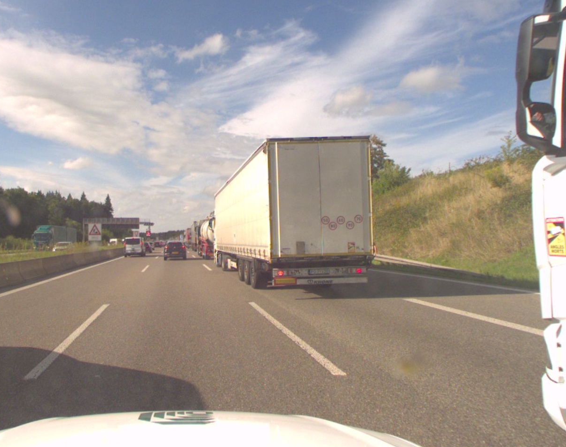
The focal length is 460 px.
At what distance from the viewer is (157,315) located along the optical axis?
351 inches

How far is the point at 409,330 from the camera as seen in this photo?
8072mm

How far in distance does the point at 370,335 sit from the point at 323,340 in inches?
37.3

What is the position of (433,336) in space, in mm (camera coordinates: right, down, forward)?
(2169, 1685, 7557)

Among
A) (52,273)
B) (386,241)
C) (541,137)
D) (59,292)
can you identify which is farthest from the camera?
(386,241)

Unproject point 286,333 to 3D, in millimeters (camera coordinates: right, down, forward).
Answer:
(26, 1737, 7489)

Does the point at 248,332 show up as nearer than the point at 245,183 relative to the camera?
Yes

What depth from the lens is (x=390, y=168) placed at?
4921cm

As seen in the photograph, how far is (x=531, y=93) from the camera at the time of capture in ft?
10.3

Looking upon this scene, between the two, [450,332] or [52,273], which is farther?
[52,273]

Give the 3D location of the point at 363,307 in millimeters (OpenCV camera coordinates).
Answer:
(1666, 1810, 10618)

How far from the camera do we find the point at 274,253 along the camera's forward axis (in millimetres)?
11448

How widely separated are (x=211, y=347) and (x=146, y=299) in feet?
18.8

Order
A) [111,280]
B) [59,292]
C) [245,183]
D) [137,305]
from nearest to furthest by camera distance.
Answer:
[137,305], [59,292], [245,183], [111,280]

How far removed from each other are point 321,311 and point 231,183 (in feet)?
30.8

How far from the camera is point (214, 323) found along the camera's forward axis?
8115 mm

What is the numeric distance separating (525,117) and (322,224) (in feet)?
28.5

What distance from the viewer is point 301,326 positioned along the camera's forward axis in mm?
8131

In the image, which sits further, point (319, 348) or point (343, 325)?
point (343, 325)

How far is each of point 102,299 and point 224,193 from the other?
9.91 metres

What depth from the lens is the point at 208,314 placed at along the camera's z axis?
9269 mm

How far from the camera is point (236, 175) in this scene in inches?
653

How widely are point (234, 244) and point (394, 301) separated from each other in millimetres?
7409
